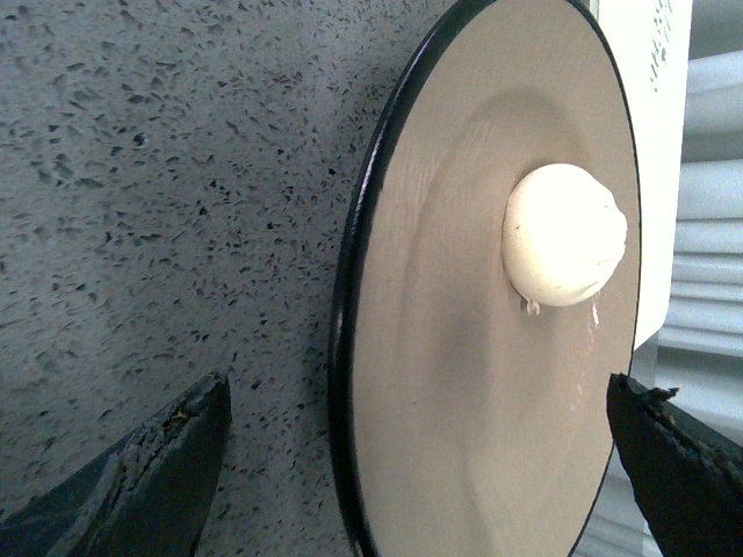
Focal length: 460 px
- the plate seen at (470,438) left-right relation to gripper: right
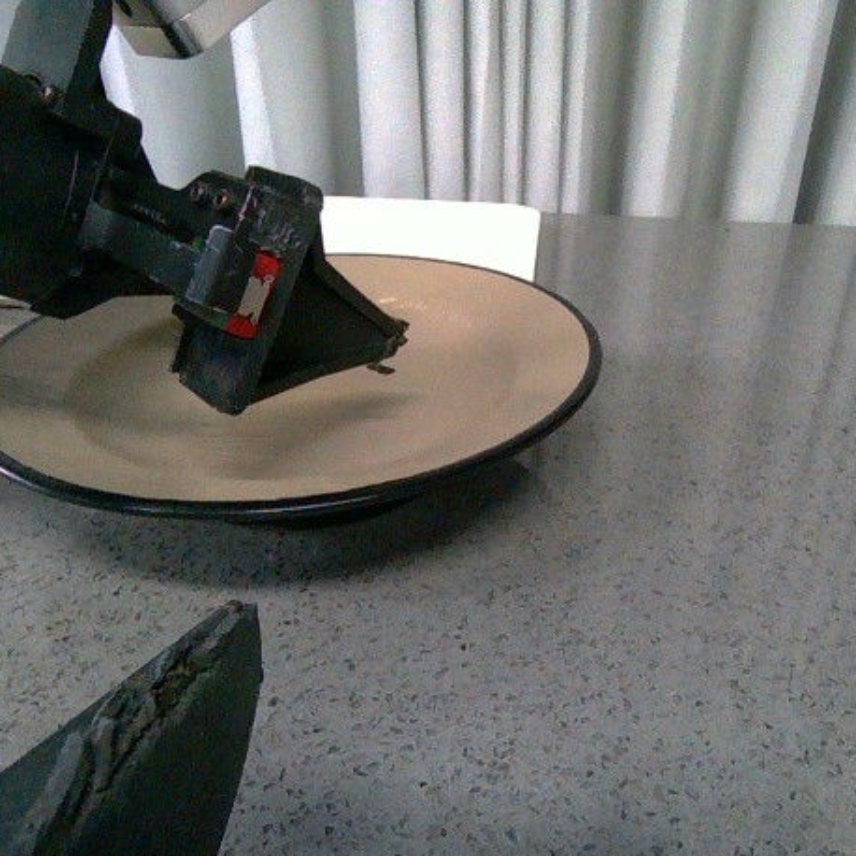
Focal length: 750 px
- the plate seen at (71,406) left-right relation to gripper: left
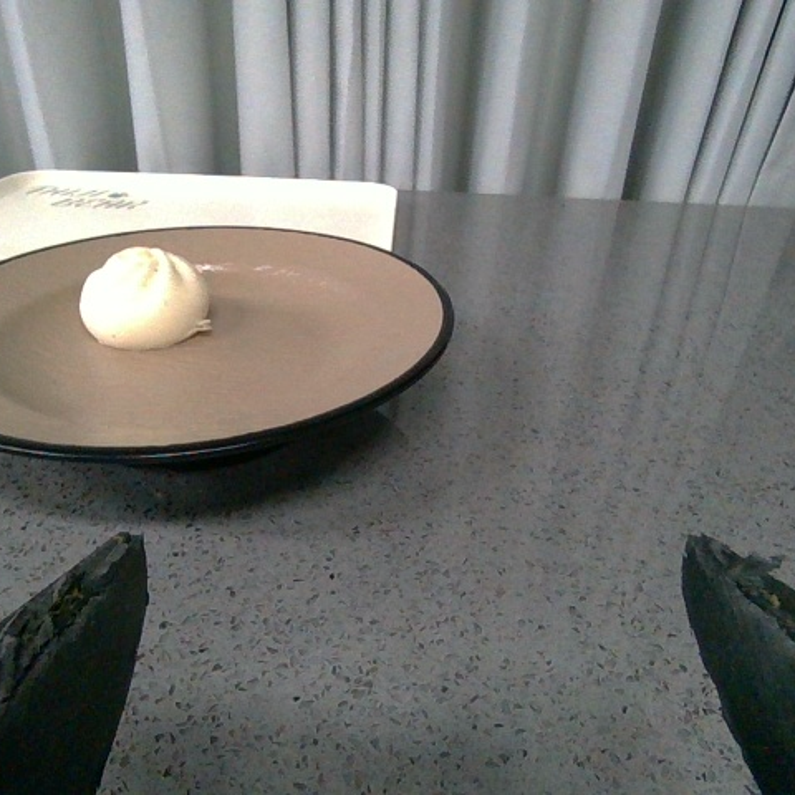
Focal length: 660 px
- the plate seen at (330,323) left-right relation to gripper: left
